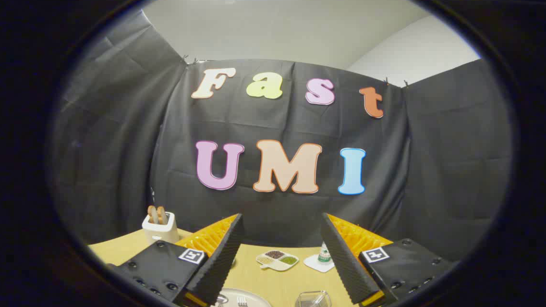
Check: the surface at (240, 74) nearer than 2000 mm to camera? Yes or no?

yes

How far apart, point to point, are the surface at (240, 74) and the surface at (196, 180)?

about 829 mm

Can you tell how far the surface at (275, 89) is from the camera?

about 905 mm

From where the camera is, is the surface at (201, 58) the more distant one compared to the surface at (196, 180)? Yes or no?

yes

How much distance separates the camera from the surface at (286, 266)?

about 493 mm

The surface at (264, 52) — depth?

about 1663 mm

What's the camera depth reading for the surface at (246, 99)?

about 902 mm

